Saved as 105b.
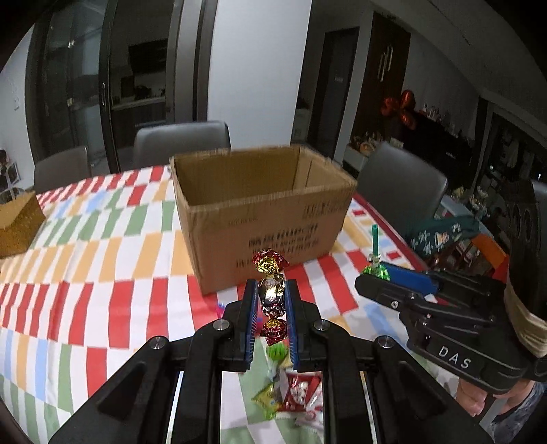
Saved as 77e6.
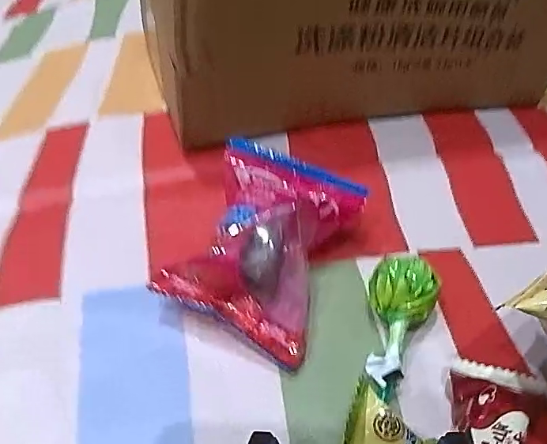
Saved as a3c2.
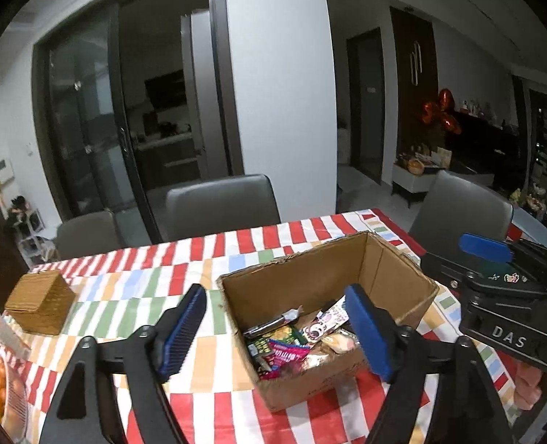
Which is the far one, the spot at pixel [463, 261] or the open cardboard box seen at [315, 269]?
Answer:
The spot at pixel [463, 261]
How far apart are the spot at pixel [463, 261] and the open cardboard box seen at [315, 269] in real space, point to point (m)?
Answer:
~0.65 metres
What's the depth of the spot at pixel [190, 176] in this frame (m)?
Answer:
~3.16 metres
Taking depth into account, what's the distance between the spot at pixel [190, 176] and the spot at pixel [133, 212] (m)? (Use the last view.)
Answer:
~1.82 metres
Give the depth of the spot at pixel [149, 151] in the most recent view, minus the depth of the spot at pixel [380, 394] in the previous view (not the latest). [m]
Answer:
2.72 metres
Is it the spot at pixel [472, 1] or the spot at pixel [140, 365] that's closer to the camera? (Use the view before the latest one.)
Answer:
The spot at pixel [140, 365]
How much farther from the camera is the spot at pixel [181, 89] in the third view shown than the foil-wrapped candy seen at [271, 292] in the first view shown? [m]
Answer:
2.34 metres
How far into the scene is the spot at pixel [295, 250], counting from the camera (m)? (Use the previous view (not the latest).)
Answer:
~0.17 metres
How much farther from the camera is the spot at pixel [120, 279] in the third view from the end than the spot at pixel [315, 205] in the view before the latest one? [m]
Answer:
0.10 metres
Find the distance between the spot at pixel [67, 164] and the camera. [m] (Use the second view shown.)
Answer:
~0.23 metres
